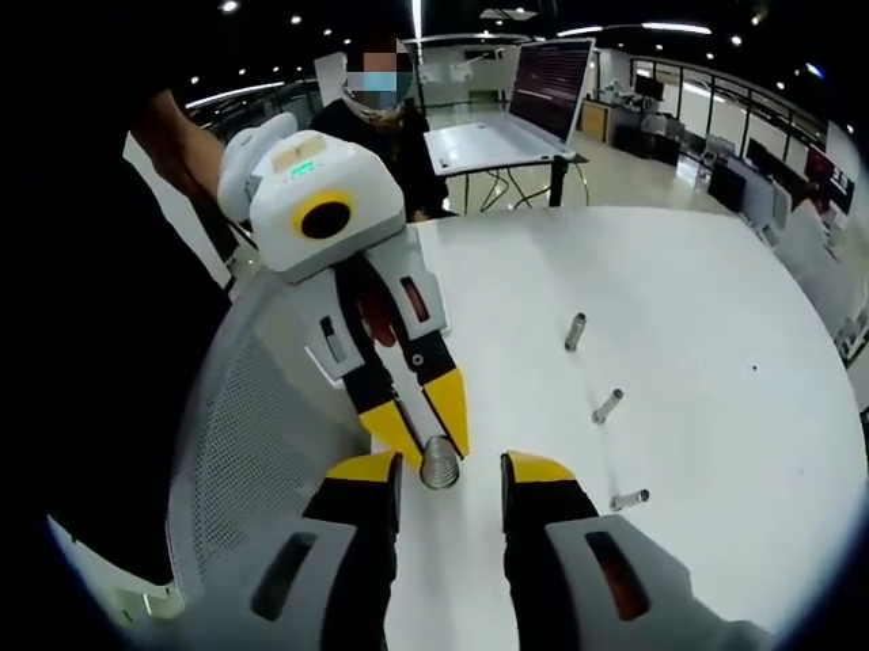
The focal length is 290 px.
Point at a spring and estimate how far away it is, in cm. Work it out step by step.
Pixel: (437, 461)
Edges: (422, 462), (458, 462)
Apparent size = 458 - 422 = 36 px
Physical size ~ 1.8 cm
Distance = focal length * physical size / apparent size = 290 * 1.8 / 36 = 14.5 cm
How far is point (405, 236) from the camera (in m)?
0.154
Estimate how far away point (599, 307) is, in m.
0.377
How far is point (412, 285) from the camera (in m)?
0.154
